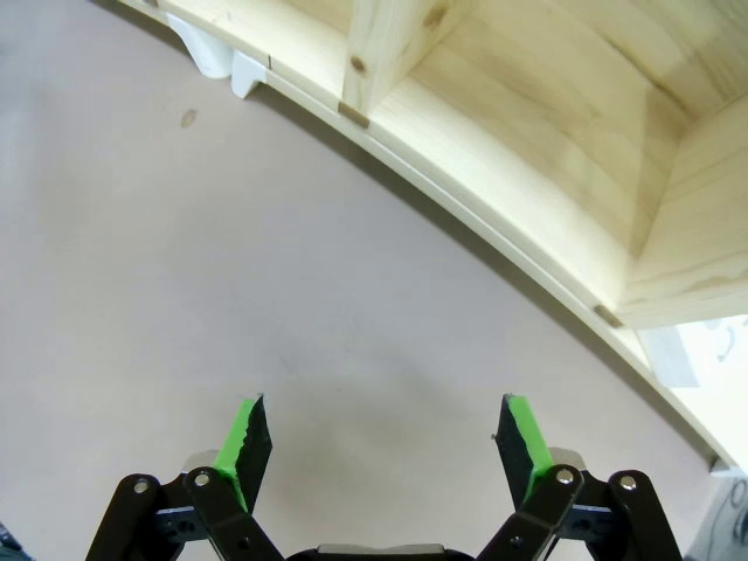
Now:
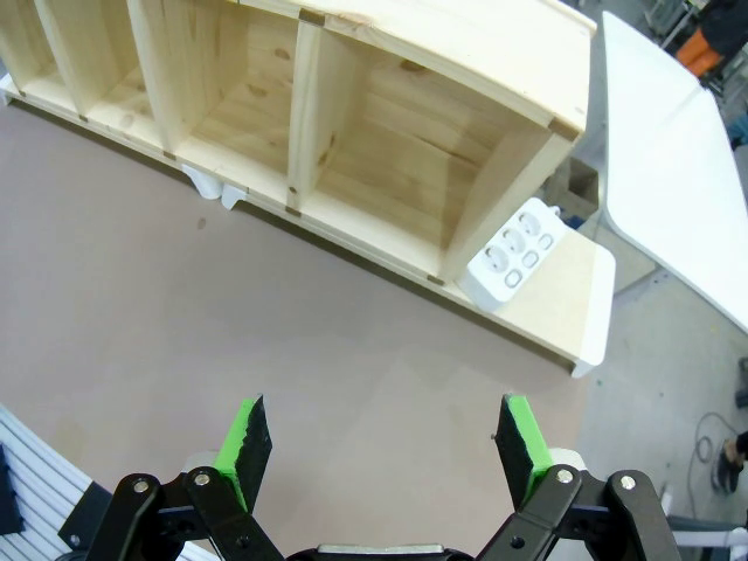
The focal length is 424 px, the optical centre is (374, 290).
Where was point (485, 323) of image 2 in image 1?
[638, 382]
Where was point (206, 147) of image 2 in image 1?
out of view
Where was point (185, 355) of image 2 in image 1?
[117, 358]
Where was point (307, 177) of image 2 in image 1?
[396, 45]
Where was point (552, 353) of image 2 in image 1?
[701, 439]
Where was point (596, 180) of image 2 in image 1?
hidden
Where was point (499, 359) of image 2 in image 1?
[640, 444]
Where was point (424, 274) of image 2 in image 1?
[591, 299]
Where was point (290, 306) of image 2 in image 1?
[317, 300]
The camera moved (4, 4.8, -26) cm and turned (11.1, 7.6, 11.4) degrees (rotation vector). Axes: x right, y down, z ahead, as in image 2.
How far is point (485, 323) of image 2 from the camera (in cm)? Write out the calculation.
Match in image 1: (638, 382)
Lens distortion: too large to triangulate
Estimated depth ≈ 56.1 cm
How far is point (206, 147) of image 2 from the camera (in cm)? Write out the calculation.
Match in image 1: out of view, so can't triangulate
Estimated depth ≈ 49.4 cm
